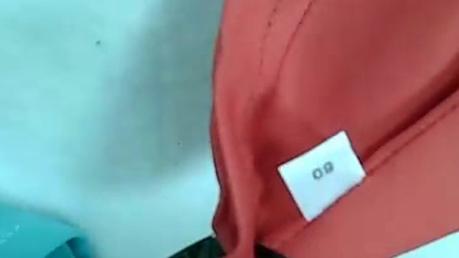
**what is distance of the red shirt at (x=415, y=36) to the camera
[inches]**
I'd estimate 5.5 in.

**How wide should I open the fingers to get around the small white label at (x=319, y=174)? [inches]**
I'd put it at 0.8 in.

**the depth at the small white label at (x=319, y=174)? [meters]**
Maybe 0.152 m.

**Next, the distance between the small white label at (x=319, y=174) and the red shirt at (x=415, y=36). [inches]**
Straight line: 1.7 in.

